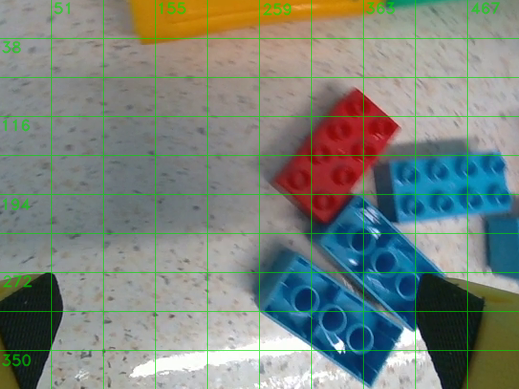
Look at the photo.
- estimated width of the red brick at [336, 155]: 1.3 inches
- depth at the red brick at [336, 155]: 7.2 inches
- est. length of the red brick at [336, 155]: 2.5 inches
